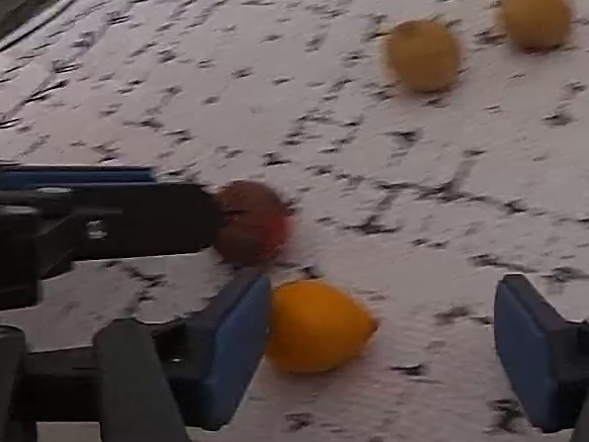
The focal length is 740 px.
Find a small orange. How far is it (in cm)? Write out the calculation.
Location: (318, 324)
Edges: (318, 373), (328, 283)
Span in pixels = √((328 - 318)² + (373 - 283)²) = 91 px
True span ≈ 2.2 cm
Depth = focal length × true span / span in pixels = 740 × 2.2 / 91 = 17.9 cm
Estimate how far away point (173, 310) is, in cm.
20.1
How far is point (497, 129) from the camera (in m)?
0.238
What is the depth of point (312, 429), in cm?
16.1
